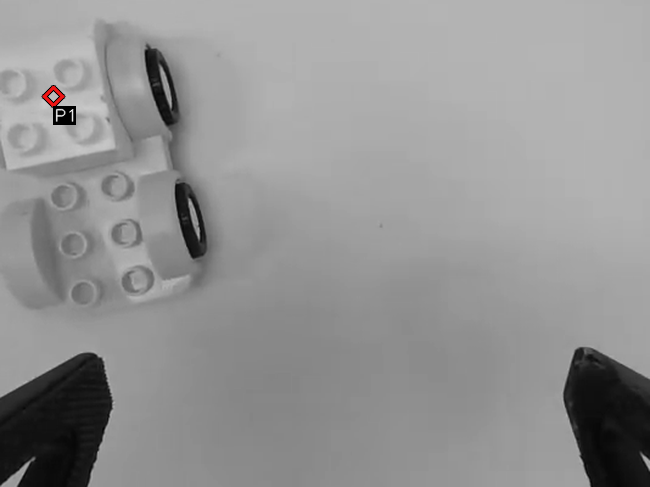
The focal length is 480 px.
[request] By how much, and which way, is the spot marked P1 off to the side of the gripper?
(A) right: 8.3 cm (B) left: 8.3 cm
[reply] (B)
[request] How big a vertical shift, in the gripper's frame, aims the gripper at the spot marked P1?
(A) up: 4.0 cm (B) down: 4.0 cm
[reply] (A)
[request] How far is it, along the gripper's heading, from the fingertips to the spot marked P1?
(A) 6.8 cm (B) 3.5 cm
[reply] (A)
